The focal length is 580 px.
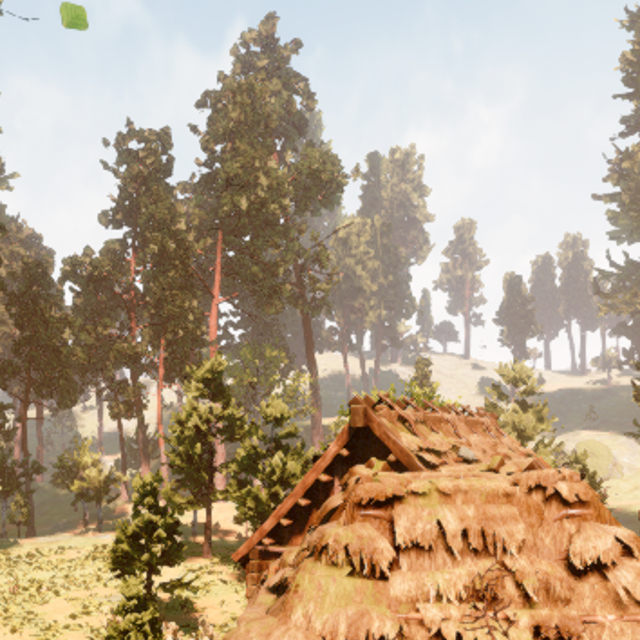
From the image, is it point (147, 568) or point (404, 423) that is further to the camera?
point (147, 568)

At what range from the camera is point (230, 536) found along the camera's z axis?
41.2 meters

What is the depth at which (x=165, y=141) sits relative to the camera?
5743 centimetres

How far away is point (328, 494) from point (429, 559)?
9.19 meters

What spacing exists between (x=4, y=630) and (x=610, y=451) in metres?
70.4

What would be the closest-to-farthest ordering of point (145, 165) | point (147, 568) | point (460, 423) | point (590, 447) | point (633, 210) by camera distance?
point (147, 568) → point (460, 423) → point (145, 165) → point (590, 447) → point (633, 210)

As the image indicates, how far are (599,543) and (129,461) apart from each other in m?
67.6

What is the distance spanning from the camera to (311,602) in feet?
22.9

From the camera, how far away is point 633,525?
5463 centimetres

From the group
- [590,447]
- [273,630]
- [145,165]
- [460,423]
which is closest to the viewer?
[273,630]

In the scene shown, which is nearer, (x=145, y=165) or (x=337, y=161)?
(x=145, y=165)

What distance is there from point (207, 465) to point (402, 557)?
85.5ft

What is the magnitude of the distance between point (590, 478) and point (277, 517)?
101 feet

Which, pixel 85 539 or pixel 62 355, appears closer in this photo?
pixel 85 539

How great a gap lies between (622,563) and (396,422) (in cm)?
910

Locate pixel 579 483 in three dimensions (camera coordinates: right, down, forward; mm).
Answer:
(3569, 2337, 8237)

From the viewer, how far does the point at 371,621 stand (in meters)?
6.66

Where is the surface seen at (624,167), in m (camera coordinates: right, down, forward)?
(39.79, -19.09, 87.22)

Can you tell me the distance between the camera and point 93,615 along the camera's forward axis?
21.3 metres

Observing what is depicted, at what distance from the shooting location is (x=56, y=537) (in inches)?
1537

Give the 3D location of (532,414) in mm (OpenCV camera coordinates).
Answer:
(16524, 7889, 47325)

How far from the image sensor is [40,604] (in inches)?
890

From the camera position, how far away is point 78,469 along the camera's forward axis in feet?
153
